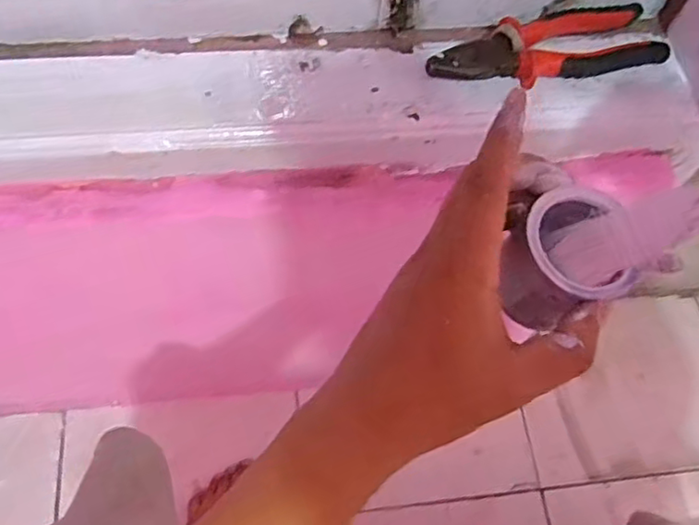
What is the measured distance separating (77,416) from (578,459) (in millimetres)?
666

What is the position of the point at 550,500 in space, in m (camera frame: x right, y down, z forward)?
(0.258, 0.304, 0.827)

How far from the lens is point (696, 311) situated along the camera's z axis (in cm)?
94.9

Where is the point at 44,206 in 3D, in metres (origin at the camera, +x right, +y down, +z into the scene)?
(-0.215, -0.040, 0.446)

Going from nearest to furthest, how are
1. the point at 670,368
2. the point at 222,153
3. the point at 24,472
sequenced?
the point at 222,153
the point at 24,472
the point at 670,368

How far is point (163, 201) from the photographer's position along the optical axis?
0.458 meters

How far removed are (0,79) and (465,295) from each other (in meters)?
0.371

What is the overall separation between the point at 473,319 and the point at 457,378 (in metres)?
0.025

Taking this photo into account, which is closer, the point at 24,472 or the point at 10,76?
the point at 10,76

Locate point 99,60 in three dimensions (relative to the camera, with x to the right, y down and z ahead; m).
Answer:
(-0.177, -0.143, 0.445)

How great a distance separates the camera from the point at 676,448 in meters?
0.864

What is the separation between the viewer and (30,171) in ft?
1.387

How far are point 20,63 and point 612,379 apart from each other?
81.3 centimetres

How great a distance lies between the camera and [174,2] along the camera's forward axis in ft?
1.441

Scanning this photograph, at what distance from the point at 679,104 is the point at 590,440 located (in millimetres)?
540

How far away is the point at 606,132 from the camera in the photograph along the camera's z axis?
1.525 ft

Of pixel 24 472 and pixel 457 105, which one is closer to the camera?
pixel 457 105

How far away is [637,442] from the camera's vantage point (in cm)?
86.8

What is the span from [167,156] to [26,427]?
587 mm

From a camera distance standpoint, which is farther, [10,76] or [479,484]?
[479,484]

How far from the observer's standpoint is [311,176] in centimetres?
45.6

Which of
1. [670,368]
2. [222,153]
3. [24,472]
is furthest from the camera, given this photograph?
[670,368]

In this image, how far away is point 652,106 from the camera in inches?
18.14
